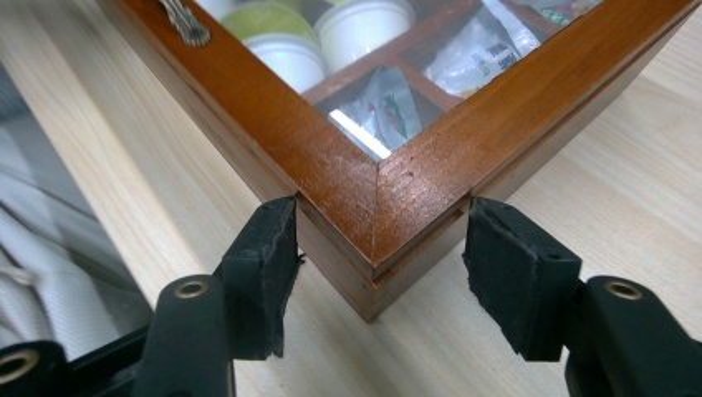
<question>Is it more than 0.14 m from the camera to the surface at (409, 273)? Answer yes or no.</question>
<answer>No.</answer>
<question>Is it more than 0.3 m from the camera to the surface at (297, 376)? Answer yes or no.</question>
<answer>No.</answer>
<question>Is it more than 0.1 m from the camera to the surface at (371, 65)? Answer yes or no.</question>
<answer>Yes.</answer>
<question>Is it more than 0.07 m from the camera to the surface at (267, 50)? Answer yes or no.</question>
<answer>Yes.</answer>
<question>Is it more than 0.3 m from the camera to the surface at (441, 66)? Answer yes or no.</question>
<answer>No.</answer>
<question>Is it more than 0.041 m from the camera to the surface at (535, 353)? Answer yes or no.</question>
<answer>Yes.</answer>
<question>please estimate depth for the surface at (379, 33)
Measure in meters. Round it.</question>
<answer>0.16</answer>
